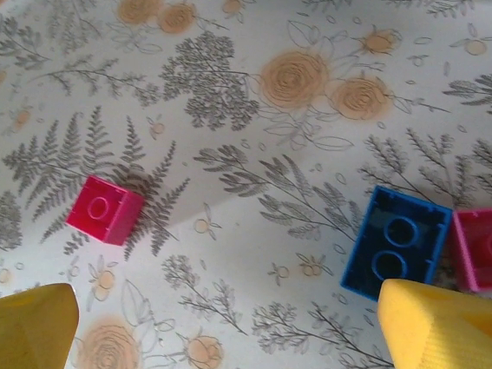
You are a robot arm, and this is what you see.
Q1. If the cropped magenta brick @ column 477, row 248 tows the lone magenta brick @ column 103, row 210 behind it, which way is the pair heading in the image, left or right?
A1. Right

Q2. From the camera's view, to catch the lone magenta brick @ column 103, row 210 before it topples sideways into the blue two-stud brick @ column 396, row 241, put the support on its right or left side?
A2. Right

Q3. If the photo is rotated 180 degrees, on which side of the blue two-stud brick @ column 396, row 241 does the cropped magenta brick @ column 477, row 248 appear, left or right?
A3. Left

